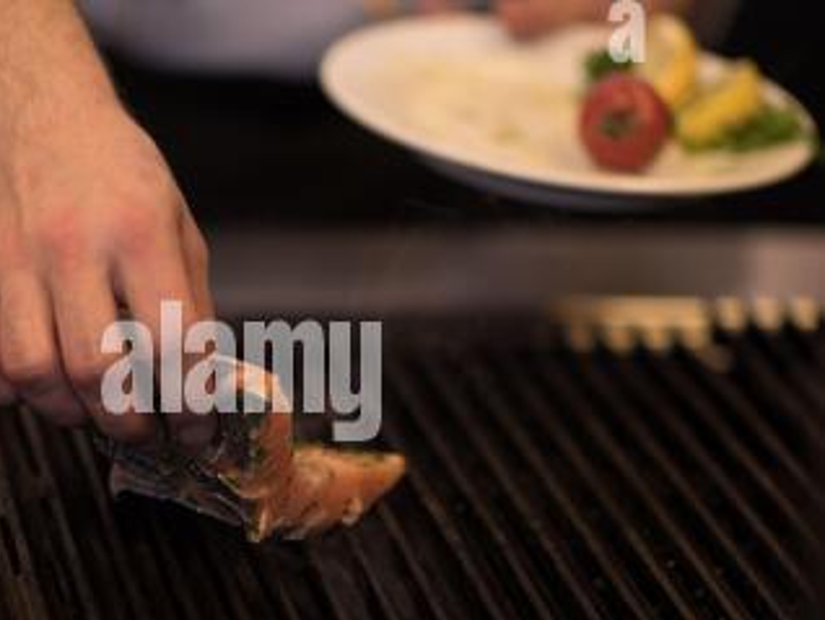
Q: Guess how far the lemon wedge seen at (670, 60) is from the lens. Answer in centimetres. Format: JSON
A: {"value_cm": 177}
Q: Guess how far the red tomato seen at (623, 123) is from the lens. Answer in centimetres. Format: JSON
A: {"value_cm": 168}
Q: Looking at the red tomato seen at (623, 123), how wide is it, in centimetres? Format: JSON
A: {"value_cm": 5}
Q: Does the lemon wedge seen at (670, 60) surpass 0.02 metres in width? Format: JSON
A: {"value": true}
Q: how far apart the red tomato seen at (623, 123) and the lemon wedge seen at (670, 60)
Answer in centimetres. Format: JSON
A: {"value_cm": 11}
